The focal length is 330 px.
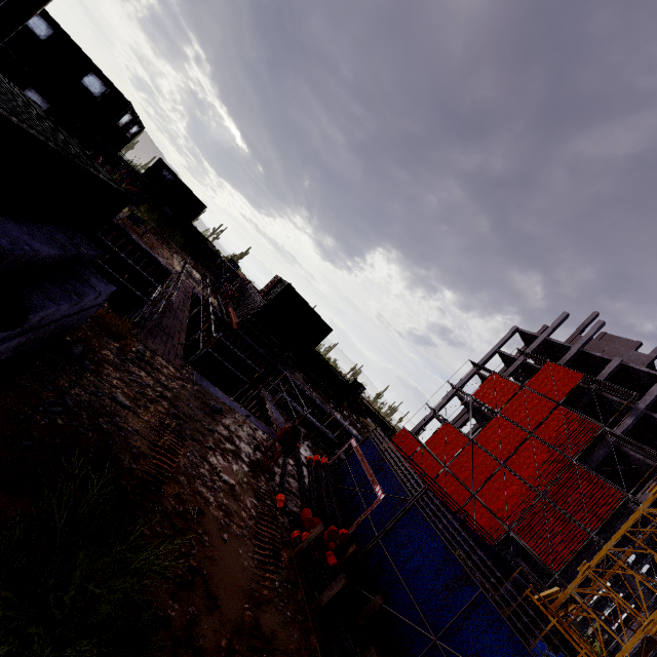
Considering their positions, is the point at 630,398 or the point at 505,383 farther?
the point at 505,383

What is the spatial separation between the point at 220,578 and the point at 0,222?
5495 mm

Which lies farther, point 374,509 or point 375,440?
point 375,440

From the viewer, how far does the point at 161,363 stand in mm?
8547

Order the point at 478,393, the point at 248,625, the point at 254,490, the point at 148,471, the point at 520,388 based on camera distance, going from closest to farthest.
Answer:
the point at 248,625, the point at 148,471, the point at 254,490, the point at 520,388, the point at 478,393

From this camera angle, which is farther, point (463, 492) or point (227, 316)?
point (463, 492)

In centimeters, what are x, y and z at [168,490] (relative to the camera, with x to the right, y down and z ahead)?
(-245, 248, 504)

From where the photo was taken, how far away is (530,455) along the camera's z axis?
3022cm

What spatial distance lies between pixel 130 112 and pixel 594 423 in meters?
41.5

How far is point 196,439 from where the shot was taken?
697 cm

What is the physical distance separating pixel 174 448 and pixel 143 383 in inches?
75.4

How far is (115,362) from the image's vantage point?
268 inches

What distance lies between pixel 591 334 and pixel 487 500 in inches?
867

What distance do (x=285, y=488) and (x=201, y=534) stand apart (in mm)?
3899

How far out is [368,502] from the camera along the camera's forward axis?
338 inches

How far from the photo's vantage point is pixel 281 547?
6352 millimetres

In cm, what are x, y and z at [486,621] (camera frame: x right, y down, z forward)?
(253, 470, 527)

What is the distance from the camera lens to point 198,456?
21.5 feet

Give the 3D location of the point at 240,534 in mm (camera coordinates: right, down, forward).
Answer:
(-1520, 3564, 5688)

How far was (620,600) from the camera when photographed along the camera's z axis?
48.2 feet

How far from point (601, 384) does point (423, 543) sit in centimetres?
3456

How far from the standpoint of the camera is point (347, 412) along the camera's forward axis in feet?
114

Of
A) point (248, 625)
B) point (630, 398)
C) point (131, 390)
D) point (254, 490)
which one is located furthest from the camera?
point (630, 398)
